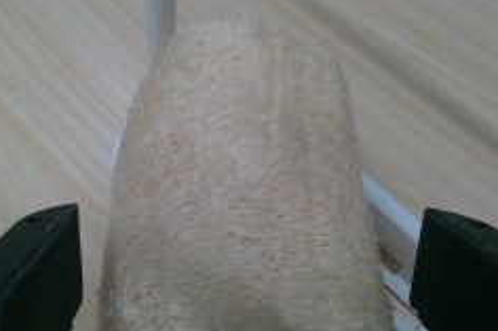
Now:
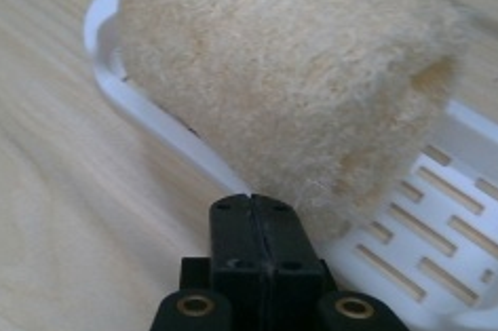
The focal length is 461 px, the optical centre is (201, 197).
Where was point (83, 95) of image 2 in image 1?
[104, 221]
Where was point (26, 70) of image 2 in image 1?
[47, 183]
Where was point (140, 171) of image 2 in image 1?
hidden
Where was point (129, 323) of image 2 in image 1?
out of view
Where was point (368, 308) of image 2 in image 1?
on the gripper
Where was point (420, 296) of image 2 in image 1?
out of view
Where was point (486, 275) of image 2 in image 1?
out of view
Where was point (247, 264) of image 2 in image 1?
on the gripper
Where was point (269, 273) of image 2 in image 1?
on the gripper
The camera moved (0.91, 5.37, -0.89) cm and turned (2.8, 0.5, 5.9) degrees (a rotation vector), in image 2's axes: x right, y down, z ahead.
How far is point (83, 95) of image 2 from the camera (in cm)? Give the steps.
Same point in image 1: (104, 221)
Lens distortion: small
With the camera's turn undone = (104, 221) rotated by (-2.8, -0.5, -5.9) degrees = (104, 254)
Parallax in y = 254 - 95 = 159 px
Pixels from centre = 254 - 197 = 57 px
Depth = (focal length * move down - pixels from centre * move ahead) / parallax = (461 * 5.37 - 57 * (-0.89)) / 159 = (2475.57 - (-50.73)) / 159 = 2526.3 / 159 = 15.9 cm
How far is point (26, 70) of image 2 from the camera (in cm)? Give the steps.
Same point in image 1: (47, 183)
Lens distortion: small
With the camera's turn undone = (47, 183) rotated by (-2.8, -0.5, -5.9) degrees = (43, 222)
Parallax in y = 222 - 70 = 152 px
Pixels from centre = 222 - 197 = 25 px
Depth = (focal length * move down - pixels from centre * move ahead) / parallax = (461 * 5.37 - 25 * (-0.89)) / 152 = (2475.57 - (-22.25)) / 152 = 2497.82 / 152 = 16.4 cm
